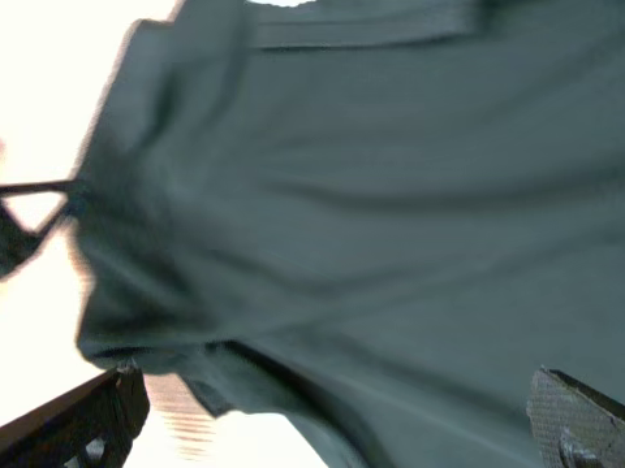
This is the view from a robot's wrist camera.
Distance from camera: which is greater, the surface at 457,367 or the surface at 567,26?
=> surface at 457,367
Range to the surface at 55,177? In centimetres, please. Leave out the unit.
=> 41.3
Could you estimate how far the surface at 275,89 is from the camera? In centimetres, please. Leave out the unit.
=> 29.9
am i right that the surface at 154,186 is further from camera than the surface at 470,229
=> Yes
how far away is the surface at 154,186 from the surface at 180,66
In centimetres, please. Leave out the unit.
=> 9.8
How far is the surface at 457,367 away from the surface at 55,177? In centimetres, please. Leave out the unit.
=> 39.3
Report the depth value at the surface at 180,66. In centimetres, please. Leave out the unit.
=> 33.7
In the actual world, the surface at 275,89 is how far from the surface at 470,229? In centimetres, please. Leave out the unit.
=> 16.5
